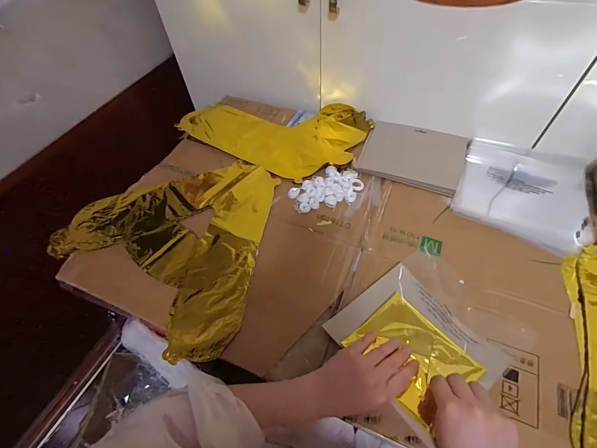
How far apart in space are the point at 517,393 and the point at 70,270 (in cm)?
71.8

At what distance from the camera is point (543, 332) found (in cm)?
43.6

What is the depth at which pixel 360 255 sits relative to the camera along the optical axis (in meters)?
0.529

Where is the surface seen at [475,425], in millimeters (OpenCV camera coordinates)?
(172, 195, 304)

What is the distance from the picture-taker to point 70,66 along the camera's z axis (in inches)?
32.34

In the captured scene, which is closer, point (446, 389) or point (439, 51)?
point (446, 389)

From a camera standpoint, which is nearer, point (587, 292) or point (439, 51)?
point (587, 292)

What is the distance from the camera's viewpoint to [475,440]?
11.80 inches

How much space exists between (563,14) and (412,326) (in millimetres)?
532

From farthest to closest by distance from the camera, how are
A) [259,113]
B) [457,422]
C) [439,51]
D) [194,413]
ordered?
[259,113], [439,51], [194,413], [457,422]

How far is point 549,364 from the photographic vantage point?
417 millimetres

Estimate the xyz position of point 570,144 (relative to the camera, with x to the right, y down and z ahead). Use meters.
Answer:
(0.517, -0.151, 0.595)

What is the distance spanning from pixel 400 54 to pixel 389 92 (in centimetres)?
7.6

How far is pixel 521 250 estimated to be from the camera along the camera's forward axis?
0.514 m

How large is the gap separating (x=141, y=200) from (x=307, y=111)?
1.456 ft

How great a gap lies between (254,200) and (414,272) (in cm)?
31.3

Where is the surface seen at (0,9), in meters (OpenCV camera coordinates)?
(-0.601, -0.433, 0.630)

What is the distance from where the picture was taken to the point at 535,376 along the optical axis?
41.1 cm

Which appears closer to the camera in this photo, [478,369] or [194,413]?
[194,413]

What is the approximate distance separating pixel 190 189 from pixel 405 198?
42.2cm

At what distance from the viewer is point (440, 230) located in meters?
0.543

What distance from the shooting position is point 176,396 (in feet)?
1.201

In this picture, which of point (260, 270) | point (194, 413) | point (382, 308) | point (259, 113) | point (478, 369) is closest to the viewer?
point (194, 413)
